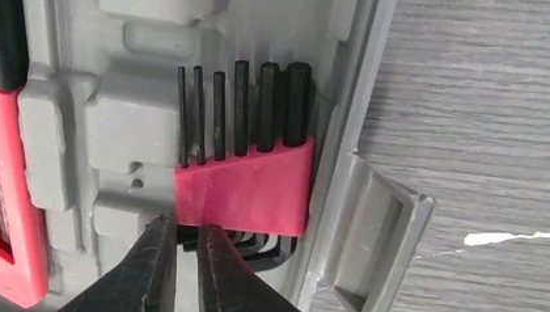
what is distance between the point at x=42, y=156 and the point at x=164, y=291
(Unit: meters) Roughly is fine.

0.07 m

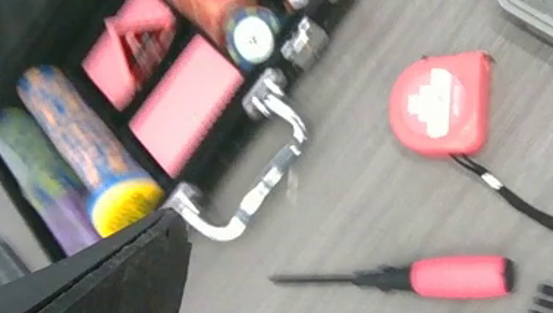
what is distance between the point at x=138, y=168 and the point at x=63, y=53
(Unit: meters) Roughly is fine.

0.16 m

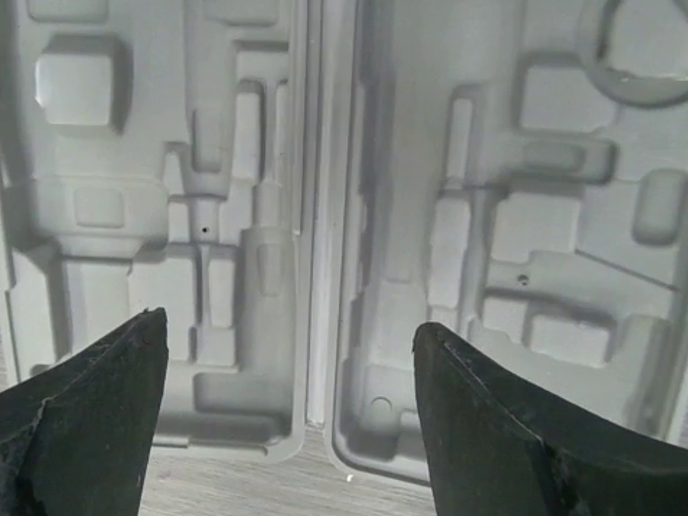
what is distance between the point at x=420, y=378 and the point at x=170, y=212
(Unit: meters) Roughly is fine.

0.14 m

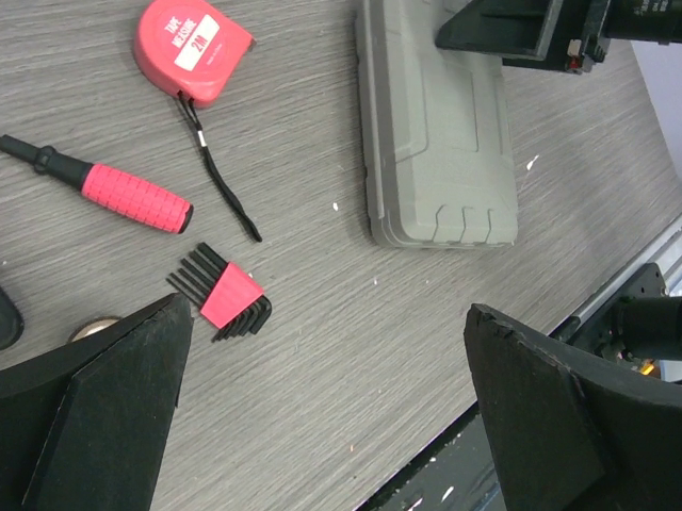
what is distance between the point at x=140, y=369 and the point at x=618, y=402
(Unit: meters) Roughly is fine.

0.10 m

